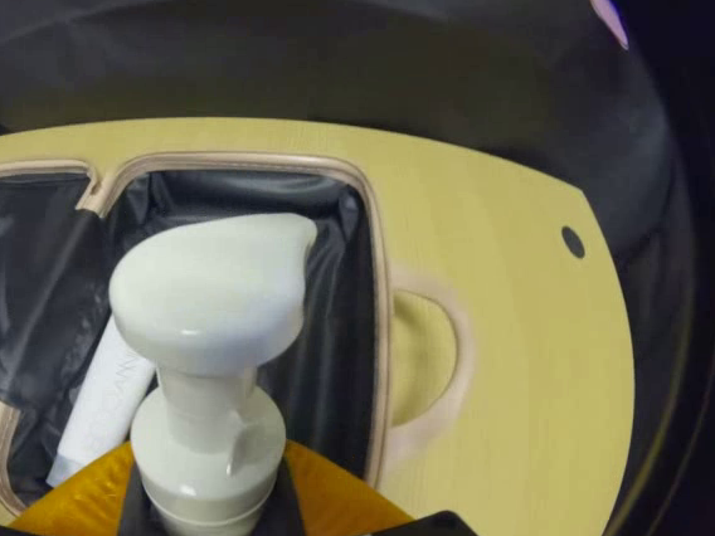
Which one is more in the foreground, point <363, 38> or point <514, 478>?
point <514, 478>
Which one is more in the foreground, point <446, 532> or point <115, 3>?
point <446, 532>
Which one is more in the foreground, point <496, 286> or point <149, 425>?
point <149, 425>
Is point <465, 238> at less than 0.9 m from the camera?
Yes
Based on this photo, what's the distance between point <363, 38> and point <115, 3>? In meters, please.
0.323
